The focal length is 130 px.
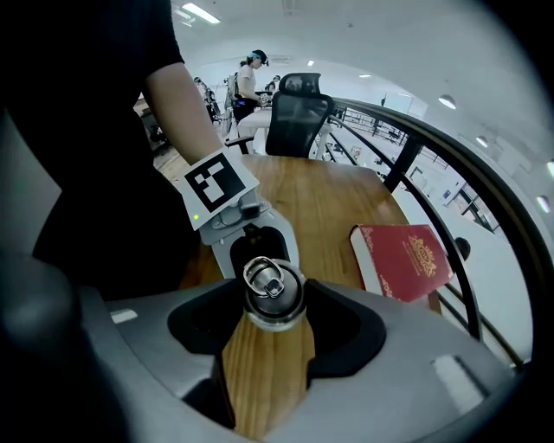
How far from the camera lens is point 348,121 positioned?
337.2 cm

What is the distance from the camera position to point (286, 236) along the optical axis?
177mm

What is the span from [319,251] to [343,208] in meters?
0.157

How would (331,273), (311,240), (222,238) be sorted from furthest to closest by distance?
1. (311,240)
2. (331,273)
3. (222,238)

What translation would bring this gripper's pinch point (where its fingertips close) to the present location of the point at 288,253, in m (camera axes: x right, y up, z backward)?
(0.022, 0.001, -0.063)

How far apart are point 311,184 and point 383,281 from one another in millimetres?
322

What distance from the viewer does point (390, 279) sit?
165mm

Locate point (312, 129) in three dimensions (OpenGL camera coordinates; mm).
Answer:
(245, 611, -802)

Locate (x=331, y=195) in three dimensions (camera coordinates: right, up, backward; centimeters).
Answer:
(16.4, 5.9, -37.0)

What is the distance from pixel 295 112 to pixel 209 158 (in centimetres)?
96.6

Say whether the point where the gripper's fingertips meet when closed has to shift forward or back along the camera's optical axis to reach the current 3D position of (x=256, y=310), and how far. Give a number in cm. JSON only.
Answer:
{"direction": "back", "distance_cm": 2.4}

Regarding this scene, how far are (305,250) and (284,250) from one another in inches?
3.87

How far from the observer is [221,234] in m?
0.159

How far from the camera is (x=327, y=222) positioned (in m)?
0.304

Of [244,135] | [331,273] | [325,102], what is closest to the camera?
[331,273]

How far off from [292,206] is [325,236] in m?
0.114

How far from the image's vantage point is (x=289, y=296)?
0.282 feet

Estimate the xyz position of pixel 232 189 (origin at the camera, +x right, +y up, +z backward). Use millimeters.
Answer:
(-52, 30, -144)

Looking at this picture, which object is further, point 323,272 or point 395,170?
point 395,170

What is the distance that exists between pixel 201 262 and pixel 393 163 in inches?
32.26

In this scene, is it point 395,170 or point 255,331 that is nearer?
point 255,331

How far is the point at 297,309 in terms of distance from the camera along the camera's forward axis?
0.266ft

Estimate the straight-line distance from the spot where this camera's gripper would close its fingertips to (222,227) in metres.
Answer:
0.090

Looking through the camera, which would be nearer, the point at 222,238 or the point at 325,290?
the point at 325,290

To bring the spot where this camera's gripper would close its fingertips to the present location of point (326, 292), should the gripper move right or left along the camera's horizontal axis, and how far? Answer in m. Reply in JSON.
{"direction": "right", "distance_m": 0.036}

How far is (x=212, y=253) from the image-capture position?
0.802 ft

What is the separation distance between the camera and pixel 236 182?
0.478 feet
